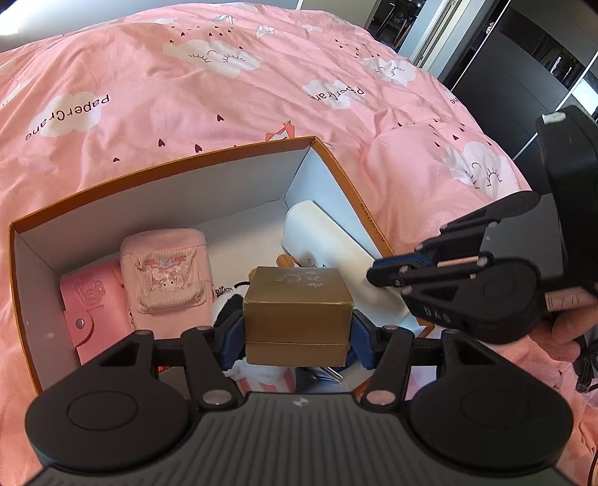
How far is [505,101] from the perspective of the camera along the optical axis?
4.288ft

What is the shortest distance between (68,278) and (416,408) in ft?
0.989

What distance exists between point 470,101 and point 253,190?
2.066 meters

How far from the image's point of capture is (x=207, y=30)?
527 mm

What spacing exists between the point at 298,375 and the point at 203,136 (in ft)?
1.133

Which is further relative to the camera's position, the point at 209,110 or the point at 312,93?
the point at 312,93

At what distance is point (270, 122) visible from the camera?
43.1 centimetres

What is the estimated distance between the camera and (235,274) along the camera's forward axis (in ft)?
0.959

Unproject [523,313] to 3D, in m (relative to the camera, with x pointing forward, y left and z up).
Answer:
(0.087, -0.095, -0.027)

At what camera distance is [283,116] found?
45.5 centimetres

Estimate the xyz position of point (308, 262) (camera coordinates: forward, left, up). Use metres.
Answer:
(0.286, -0.010, -0.013)

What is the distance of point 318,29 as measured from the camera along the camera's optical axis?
0.813 metres

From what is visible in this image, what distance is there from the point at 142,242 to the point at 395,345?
236 mm

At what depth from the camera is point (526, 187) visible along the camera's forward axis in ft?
1.481

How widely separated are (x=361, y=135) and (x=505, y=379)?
52.6 cm

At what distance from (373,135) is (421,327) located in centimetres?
42.0

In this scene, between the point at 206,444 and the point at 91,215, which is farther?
the point at 91,215

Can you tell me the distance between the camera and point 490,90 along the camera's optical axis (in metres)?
1.361

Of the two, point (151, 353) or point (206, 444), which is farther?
point (151, 353)

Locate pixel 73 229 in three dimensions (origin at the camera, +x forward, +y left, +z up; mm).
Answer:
(180, 193, 17)

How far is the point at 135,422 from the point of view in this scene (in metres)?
0.045

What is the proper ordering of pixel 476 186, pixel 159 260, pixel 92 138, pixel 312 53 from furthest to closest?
1. pixel 312 53
2. pixel 476 186
3. pixel 92 138
4. pixel 159 260

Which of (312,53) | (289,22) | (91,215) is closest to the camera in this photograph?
(91,215)
